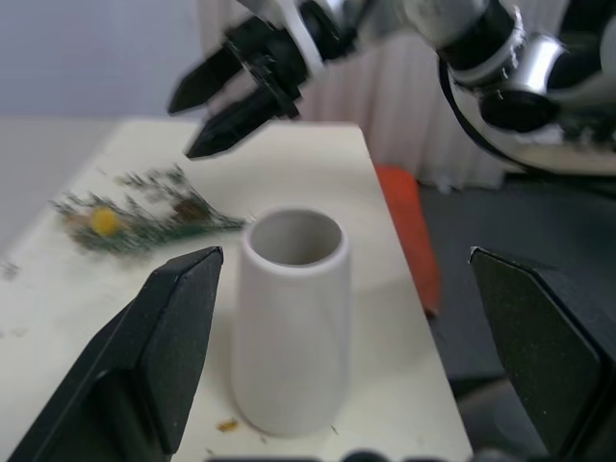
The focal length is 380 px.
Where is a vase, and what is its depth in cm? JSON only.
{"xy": [288, 317], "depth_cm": 18.5}
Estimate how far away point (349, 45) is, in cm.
28.2
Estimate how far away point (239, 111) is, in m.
0.260
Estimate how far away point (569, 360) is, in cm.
6.6
